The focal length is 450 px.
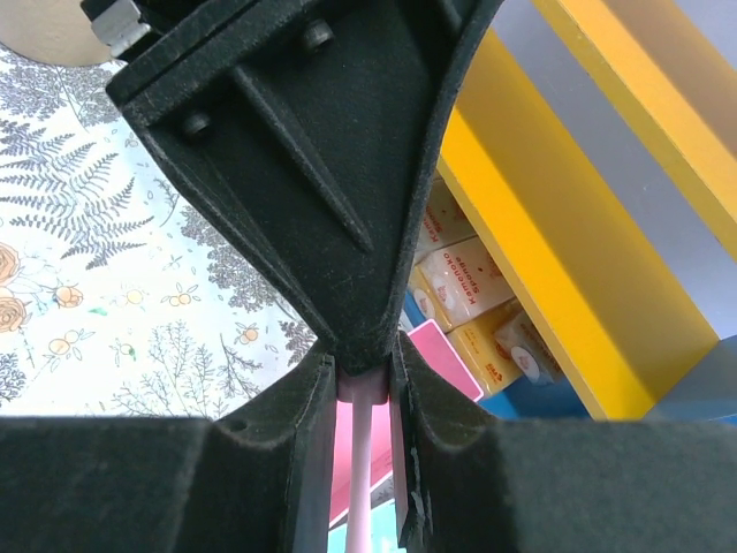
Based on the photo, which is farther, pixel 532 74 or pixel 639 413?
pixel 532 74

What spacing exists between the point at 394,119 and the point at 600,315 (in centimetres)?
32.3

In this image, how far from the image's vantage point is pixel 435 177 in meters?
0.460

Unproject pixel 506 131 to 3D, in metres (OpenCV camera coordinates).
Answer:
(0.128, -0.140, 0.421)

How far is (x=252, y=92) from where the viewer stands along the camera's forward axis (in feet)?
0.282

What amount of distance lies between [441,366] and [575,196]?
20.4cm

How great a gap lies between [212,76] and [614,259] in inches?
15.82

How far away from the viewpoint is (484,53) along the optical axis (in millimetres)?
474

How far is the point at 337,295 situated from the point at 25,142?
1.311ft

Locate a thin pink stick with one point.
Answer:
[363, 485]

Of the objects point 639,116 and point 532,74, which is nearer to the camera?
point 639,116

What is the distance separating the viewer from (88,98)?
41.6 centimetres

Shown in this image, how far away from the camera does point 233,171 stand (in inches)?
3.85

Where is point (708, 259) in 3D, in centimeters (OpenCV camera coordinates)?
(36.4, -2.3, 47.9)

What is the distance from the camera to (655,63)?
0.928ft

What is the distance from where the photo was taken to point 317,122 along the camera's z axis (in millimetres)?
95

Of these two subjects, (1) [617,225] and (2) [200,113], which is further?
(1) [617,225]

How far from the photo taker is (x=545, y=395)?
465 mm
